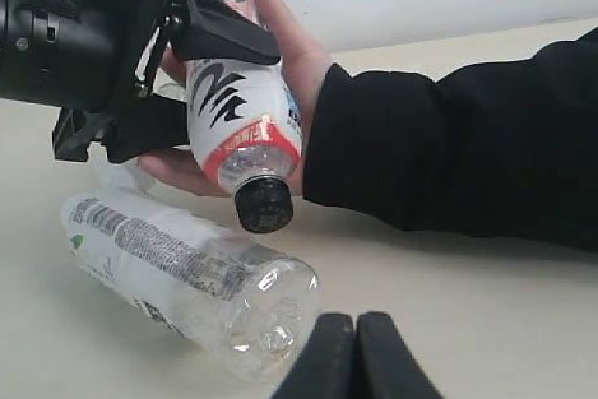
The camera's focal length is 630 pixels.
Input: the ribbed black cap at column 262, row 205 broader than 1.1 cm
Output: Yes
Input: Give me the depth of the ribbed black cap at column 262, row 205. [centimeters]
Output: 27.9 cm
